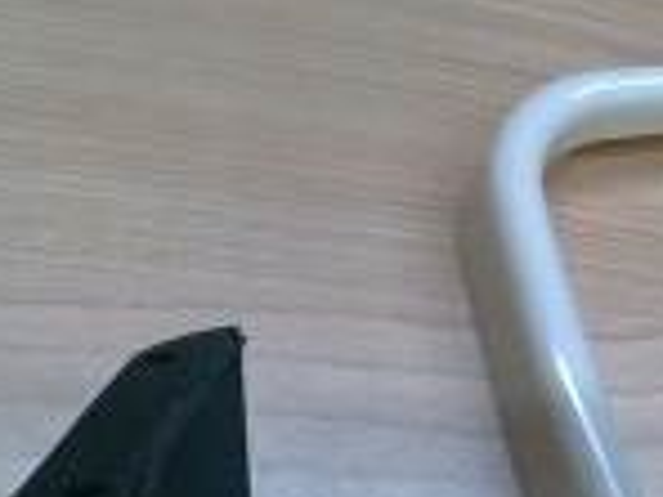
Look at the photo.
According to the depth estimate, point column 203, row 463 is 0.083 m from the camera.
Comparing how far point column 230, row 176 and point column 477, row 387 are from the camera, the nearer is point column 477, row 387.
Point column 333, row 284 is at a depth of 0.150 m.
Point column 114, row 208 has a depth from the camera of 0.156 m.
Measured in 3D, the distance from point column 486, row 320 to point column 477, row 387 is 0.010 m.
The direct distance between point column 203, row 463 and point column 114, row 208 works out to 0.080 m.
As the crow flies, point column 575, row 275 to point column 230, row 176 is 0.058 m.
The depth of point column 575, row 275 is 0.155 m.
